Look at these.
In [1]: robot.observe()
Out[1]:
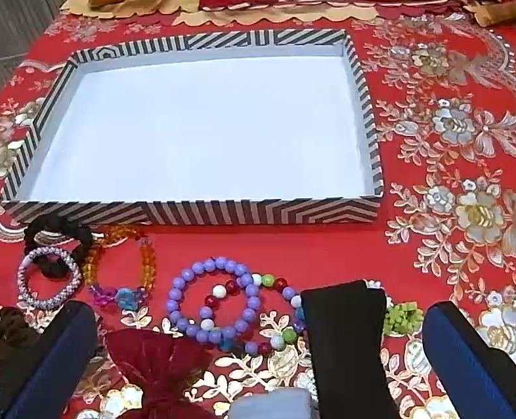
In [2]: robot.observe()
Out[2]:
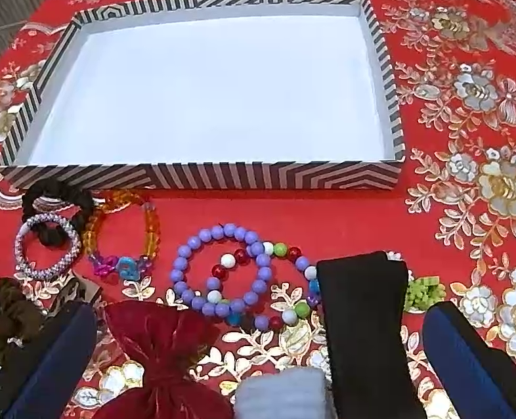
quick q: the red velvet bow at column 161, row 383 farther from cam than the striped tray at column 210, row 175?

no

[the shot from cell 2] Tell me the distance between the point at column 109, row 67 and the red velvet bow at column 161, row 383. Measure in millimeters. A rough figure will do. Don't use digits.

three hundred twenty-three millimetres

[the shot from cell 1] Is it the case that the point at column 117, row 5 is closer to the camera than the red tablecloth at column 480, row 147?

no

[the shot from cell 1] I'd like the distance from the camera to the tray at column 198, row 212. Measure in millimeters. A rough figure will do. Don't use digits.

three hundred seven millimetres

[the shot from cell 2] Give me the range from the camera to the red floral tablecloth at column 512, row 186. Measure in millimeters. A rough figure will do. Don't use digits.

two hundred eighty-two millimetres

